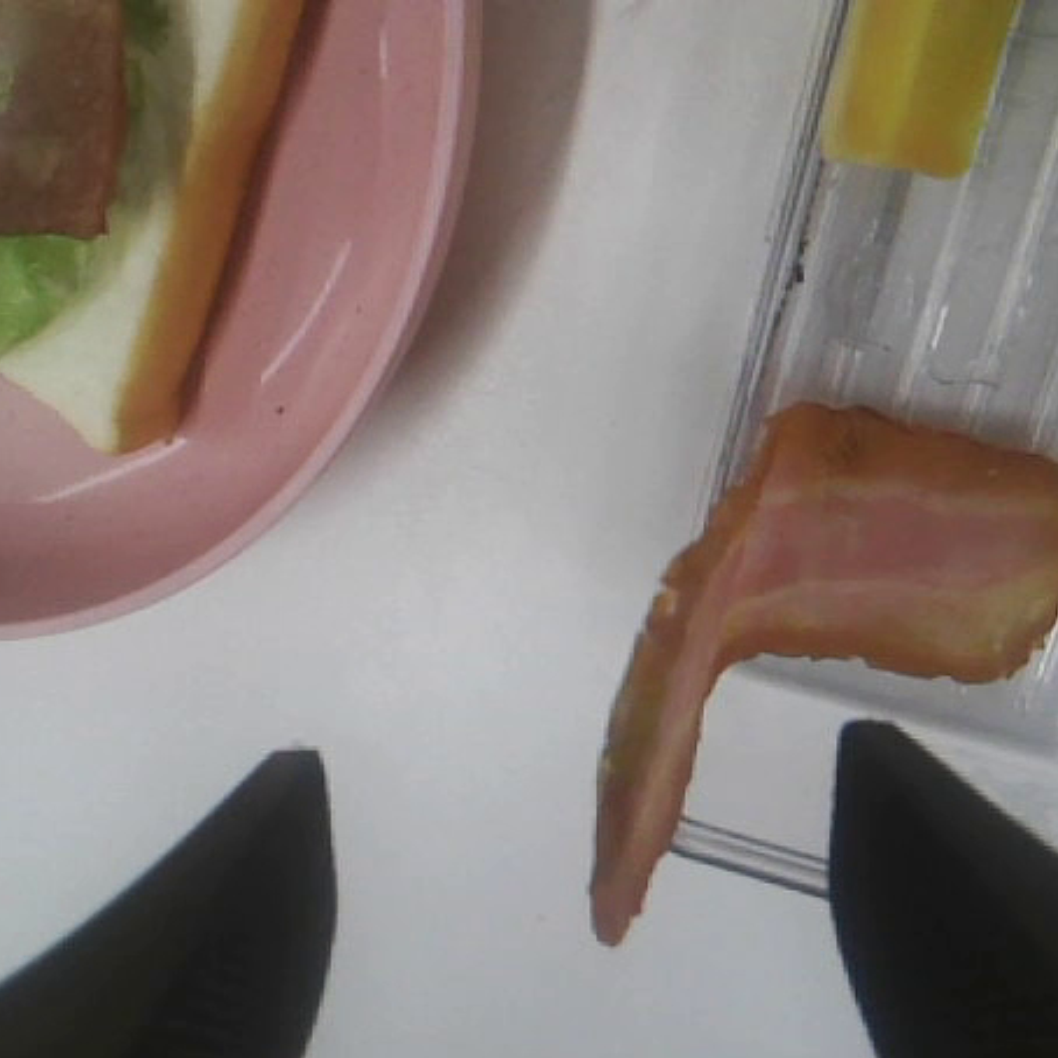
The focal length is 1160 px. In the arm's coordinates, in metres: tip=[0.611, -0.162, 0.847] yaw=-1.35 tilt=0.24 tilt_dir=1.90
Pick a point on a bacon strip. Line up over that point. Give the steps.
Bacon strip: at (910, 548)
Where the gripper would land: (677, 491)
Error right in the picture ~ 0.040 m
Error up in the picture ~ -0.002 m
Picture right, in the arm's axes = (cos(yaw), sin(yaw)) = (cos(-1.35), sin(-1.35)) = (0.219, -0.976)
Picture up, in the arm's axes = (-sin(yaw), cos(yaw)) = (0.976, 0.219)
Move = error right * picture right + error up * picture up = 0.040 * (0.219, -0.976) + (-0.002) * (0.976, 0.219) = (0.007, -0.039) m
New position = tip + move = (0.611, -0.162) + (0.007, -0.039) = (0.618, -0.201) m
Length of the move = sqrt(0.007**2 + (-0.039)**2) = 0.040 m
Already lined up (within 0.02 m)? 0.040 >= 0.02, so no
